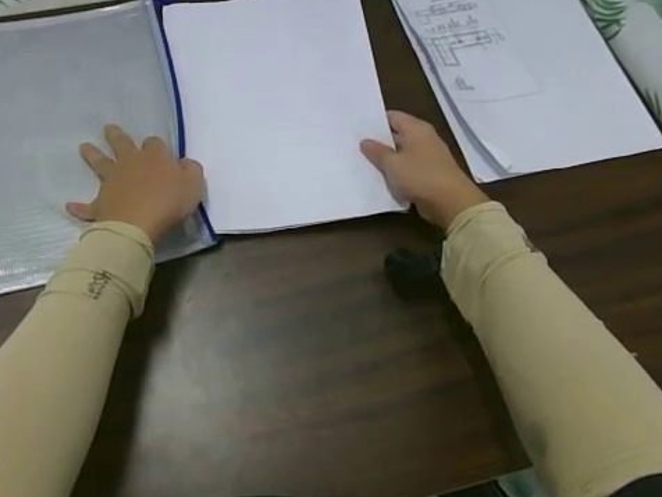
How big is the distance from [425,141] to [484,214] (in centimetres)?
11.4

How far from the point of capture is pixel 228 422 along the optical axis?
55.3 centimetres

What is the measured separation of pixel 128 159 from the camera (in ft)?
1.880

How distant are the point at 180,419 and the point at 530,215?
392 mm

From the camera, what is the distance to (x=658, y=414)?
428 mm

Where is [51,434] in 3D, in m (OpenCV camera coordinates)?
(-0.160, 0.117, 0.378)

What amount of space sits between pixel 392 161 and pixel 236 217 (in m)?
0.153

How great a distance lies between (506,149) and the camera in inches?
26.56

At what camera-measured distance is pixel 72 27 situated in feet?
2.187

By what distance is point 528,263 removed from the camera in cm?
50.2

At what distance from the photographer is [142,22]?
0.679m

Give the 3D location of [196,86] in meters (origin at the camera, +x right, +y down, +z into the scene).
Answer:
(-0.136, -0.182, 0.652)

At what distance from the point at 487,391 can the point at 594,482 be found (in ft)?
0.615

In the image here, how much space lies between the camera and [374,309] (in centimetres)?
61.5

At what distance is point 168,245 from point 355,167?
192mm

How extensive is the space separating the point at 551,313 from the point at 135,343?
334 millimetres

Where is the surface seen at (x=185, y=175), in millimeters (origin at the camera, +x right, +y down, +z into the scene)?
(-123, -68, 549)

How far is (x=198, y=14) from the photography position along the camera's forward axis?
681 millimetres
